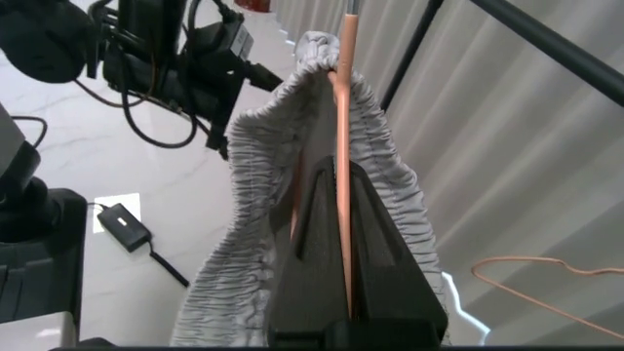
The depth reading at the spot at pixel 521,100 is one hundred centimetres.
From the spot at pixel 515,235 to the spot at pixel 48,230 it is one hundred twenty-eight centimetres.
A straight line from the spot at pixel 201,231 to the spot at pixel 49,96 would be one hundred seven centimetres long.
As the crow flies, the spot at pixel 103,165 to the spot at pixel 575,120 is one hundred seventy-three centimetres.
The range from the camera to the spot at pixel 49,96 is one hundred fifty-one centimetres.
